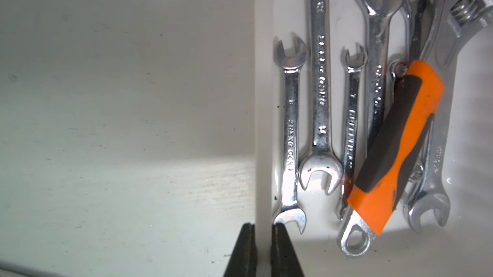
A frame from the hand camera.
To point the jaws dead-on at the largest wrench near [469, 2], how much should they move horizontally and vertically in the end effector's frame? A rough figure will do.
right: 12 cm / up: 8 cm
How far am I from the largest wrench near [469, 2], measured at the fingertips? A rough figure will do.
17 cm
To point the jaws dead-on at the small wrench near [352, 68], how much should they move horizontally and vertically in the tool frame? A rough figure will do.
right: 6 cm / up: 5 cm
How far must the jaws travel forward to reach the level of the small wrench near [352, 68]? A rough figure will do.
8 cm
